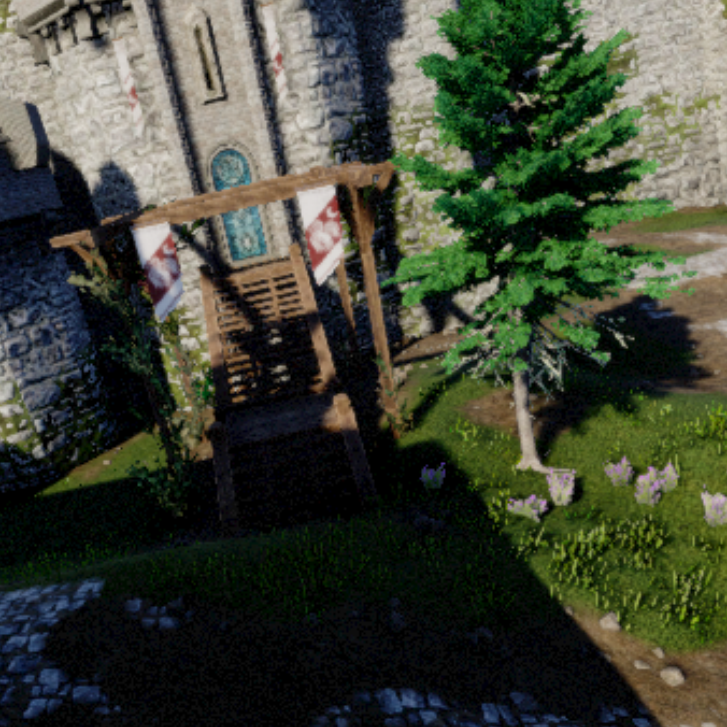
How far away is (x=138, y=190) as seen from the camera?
24347 mm

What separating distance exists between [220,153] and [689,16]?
26409 mm

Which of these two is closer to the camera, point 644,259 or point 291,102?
point 644,259

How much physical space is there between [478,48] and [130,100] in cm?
1374

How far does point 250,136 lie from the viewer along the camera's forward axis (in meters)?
24.5

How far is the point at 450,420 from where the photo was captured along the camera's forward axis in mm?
18218

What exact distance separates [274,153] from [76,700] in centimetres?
1993

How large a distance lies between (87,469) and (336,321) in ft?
35.2

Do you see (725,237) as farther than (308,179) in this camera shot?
Yes

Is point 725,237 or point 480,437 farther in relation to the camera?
point 725,237

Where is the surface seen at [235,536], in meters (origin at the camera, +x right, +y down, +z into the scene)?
(-2.68, 3.62, 13.72)

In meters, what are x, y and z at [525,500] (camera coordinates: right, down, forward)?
(3.11, 2.74, 13.62)

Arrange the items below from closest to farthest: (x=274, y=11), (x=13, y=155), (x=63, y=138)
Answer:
(x=13, y=155), (x=274, y=11), (x=63, y=138)

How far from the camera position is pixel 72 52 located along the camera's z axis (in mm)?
23663

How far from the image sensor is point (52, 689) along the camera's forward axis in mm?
8000

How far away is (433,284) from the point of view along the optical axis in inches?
553

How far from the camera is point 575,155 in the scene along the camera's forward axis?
13554 millimetres

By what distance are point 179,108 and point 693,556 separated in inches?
801

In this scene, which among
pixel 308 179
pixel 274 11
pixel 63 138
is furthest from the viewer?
pixel 63 138

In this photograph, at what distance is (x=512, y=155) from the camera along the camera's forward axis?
1424 centimetres

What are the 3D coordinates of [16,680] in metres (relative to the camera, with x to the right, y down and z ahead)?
(-4.49, 4.10, 8.07)

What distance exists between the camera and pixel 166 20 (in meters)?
23.2

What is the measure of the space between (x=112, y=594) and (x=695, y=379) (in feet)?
56.7
